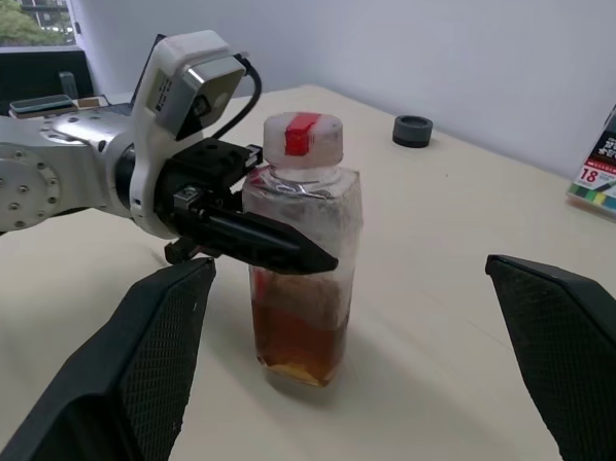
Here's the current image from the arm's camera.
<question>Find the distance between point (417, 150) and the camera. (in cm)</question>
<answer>69.0 centimeters</answer>
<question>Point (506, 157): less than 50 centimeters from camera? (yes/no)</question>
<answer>no</answer>
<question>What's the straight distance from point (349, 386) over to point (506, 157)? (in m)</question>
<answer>0.551 meters</answer>
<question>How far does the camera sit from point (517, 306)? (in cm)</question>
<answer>9.0 centimeters</answer>
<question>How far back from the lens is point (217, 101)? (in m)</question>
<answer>0.221 meters</answer>
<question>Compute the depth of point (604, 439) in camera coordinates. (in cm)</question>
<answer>6.3 centimeters</answer>
